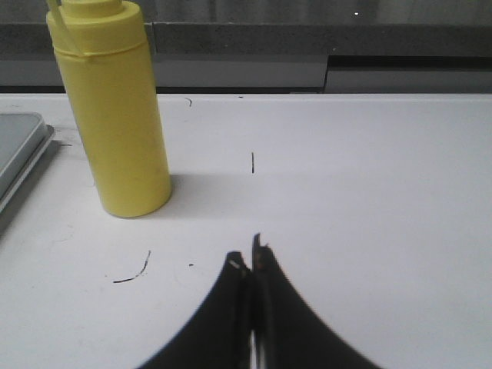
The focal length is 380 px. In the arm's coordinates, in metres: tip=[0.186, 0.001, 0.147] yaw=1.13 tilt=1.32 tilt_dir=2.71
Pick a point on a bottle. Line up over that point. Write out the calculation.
Bottle: at (115, 115)
Where the gripper would land: below the image
Offset right in the image ≈ -0.094 m
Offset up in the image ≈ 0.165 m
Image right, in the arm's axes = (cos(yaw), sin(yaw)) = (cos(1.13), sin(1.13)) = (0.427, 0.904)
Image up, in the arm's axes = (-sin(yaw), cos(yaw)) = (-0.904, 0.427)
Move = offset right · image right + offset up · image up = -0.094 · (0.427, 0.904) + 0.165 · (-0.904, 0.427) = (-0.189, -0.015) m
Target = tip + move = (0.186, 0.001) + (-0.189, -0.015) = (-0.003, -0.014) m
Length of the move = √((-0.189)² + (-0.015)²) = 0.190 m
Lined up before the move (within 0.02 m)? 0.190 ≥ 0.02, so no
